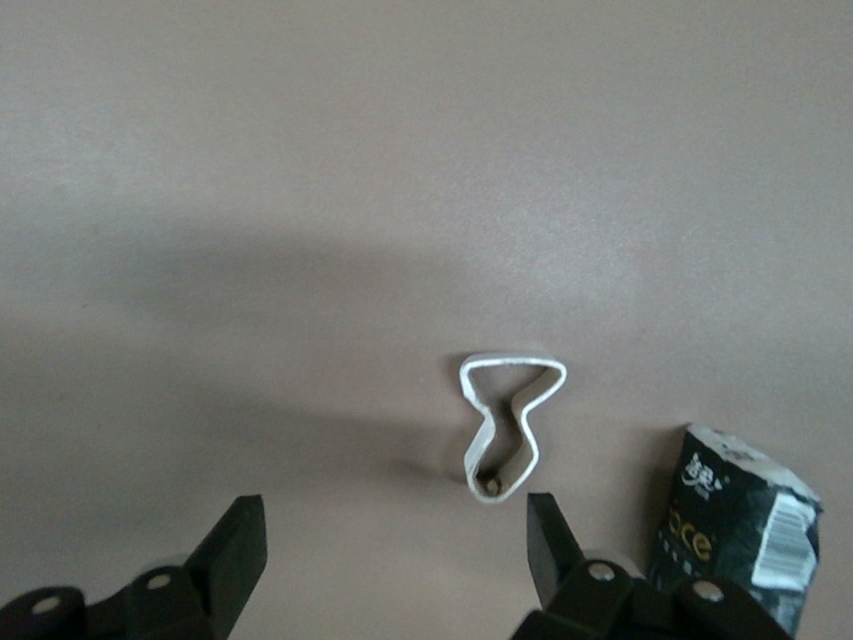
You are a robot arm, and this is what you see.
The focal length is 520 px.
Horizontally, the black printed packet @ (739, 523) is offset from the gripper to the right.
